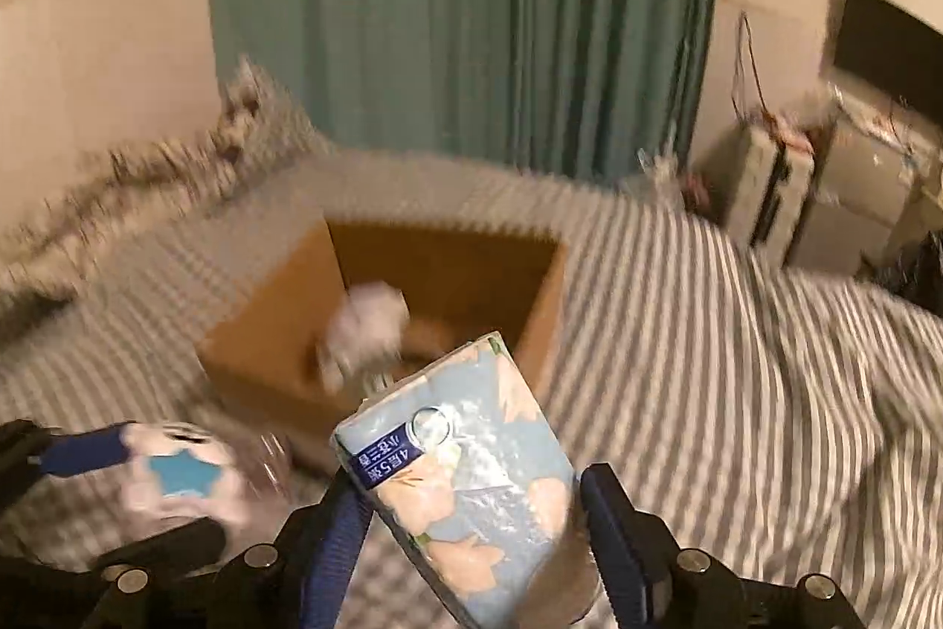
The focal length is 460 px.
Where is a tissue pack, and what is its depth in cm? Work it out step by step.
Position in the image: (471, 499)
Edges: (402, 548), (568, 458)
Apparent size = √((568 - 402)² + (548 - 458)²) = 189 px
Real size ≈ 4.3 cm
Distance = focal length × real size / apparent size = 460 × 4.3 / 189 = 10.5 cm
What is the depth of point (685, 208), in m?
1.67
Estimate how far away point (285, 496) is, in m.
0.30
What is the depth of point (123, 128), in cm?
56.5
